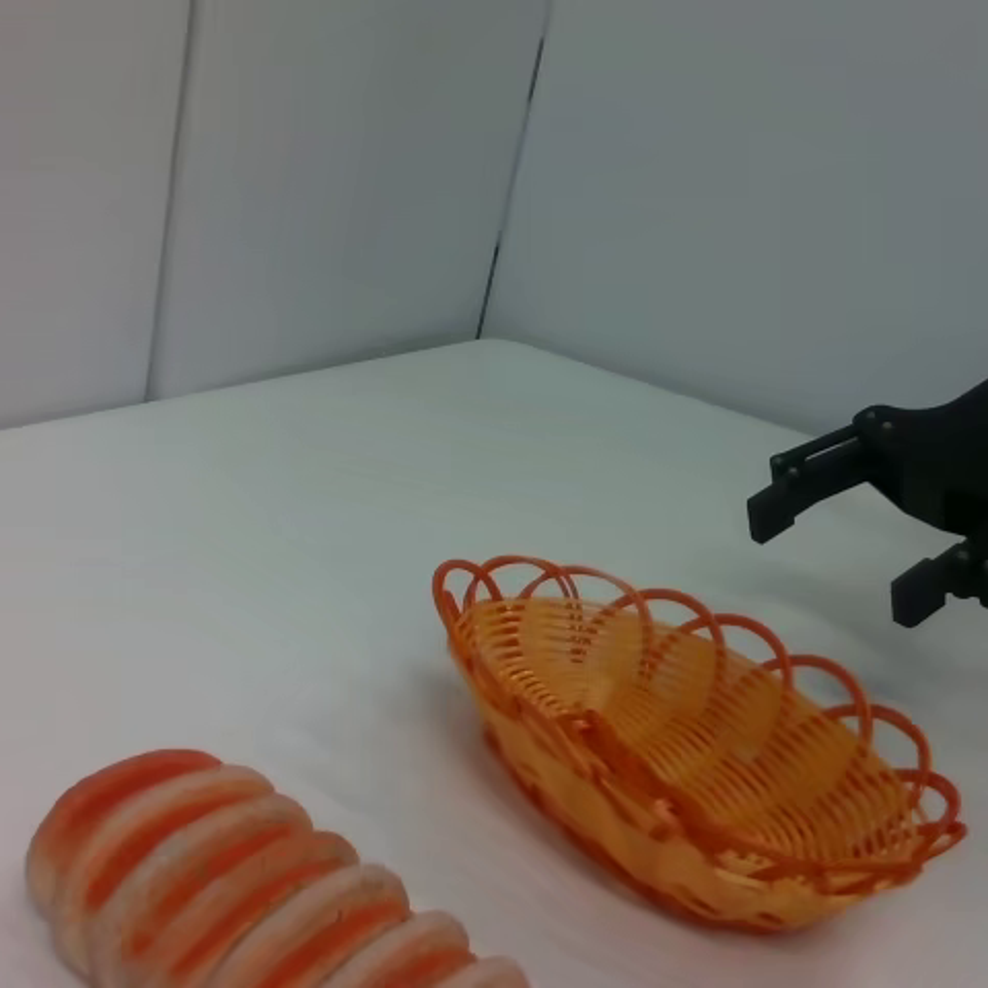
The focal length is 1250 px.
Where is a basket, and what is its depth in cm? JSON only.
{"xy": [746, 803], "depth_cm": 39.2}
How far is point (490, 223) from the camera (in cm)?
91.6
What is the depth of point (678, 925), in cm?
33.8
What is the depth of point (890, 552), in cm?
67.2
